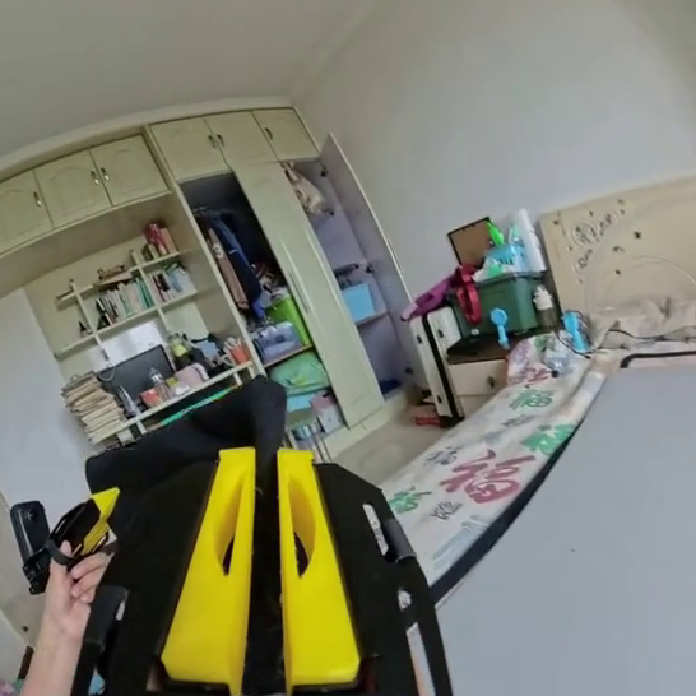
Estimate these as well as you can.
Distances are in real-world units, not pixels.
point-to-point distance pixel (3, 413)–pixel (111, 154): 8.0 ft
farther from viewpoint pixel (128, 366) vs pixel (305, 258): pixel (305, 258)
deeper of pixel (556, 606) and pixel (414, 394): pixel (414, 394)
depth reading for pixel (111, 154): 8.5 ft
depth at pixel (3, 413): 7.0 ft
